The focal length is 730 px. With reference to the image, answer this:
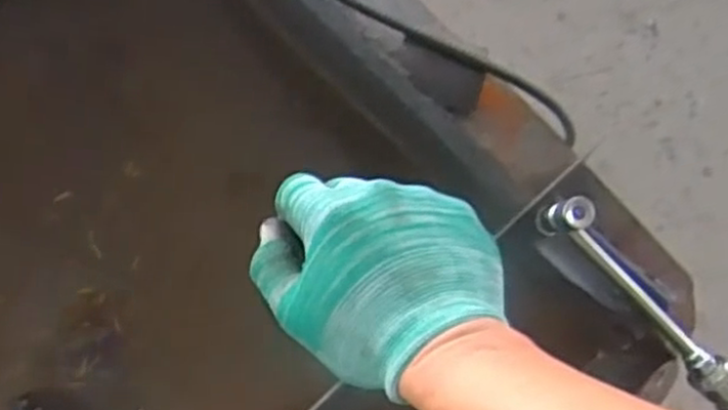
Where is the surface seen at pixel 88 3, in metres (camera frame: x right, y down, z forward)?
(-0.229, -0.164, 0.596)

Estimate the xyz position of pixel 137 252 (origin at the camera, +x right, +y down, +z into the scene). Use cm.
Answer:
(-19.5, 4.0, 59.9)

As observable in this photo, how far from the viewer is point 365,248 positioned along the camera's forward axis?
0.350 m

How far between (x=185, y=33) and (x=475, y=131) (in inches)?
11.78

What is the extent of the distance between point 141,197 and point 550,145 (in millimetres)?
330

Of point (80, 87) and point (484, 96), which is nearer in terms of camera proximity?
point (484, 96)

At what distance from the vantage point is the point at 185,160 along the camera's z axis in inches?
24.69

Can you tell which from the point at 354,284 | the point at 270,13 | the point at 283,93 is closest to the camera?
the point at 354,284

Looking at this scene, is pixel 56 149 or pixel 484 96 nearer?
pixel 484 96

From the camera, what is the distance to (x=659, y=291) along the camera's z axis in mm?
427

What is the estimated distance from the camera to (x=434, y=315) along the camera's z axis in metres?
0.343

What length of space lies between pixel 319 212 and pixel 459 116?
0.425ft

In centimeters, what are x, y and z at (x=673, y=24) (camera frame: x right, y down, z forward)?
(47.8, -27.7, 131.4)

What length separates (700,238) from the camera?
131.4 centimetres

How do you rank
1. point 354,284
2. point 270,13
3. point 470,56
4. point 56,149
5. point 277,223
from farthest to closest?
point 56,149
point 270,13
point 470,56
point 277,223
point 354,284

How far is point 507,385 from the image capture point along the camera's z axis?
0.299 metres

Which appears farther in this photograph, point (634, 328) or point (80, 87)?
point (80, 87)

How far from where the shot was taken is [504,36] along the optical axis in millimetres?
1261

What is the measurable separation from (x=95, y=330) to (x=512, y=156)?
35.3cm

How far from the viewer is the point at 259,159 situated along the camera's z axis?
2.133ft

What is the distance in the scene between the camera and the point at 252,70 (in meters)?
0.652

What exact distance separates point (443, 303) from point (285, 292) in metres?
0.080

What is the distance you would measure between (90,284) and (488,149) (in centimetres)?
33.9
